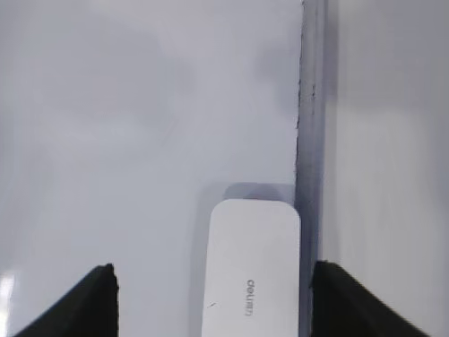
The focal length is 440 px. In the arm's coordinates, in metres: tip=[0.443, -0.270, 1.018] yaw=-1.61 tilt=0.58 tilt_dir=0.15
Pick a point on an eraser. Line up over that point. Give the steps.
Eraser: at (250, 300)
Going straight down, the gripper lands at: (239, 274)
Offset right in the image ≈ 0.007 m
Offset up in the image ≈ -0.017 m
Image right, in the arm's axes = (cos(yaw), sin(yaw)) = (cos(-1.61), sin(-1.61)) = (-0.039, -0.999)
Image up, in the arm's axes = (-sin(yaw), cos(yaw)) = (0.999, -0.039)
Move = offset right · image right + offset up · image up = 0.007 · (-0.039, -0.999) + (-0.017) · (0.999, -0.039) = (-0.017, -0.006) m
Goal = tip + move = (0.443, -0.270) + (-0.017, -0.006) = (0.426, -0.276) m
Distance to move = √((-0.017)² + (-0.006)²) = 0.018 m
Already lined up (within 0.02 m)? 0.018 < 0.02, so yes
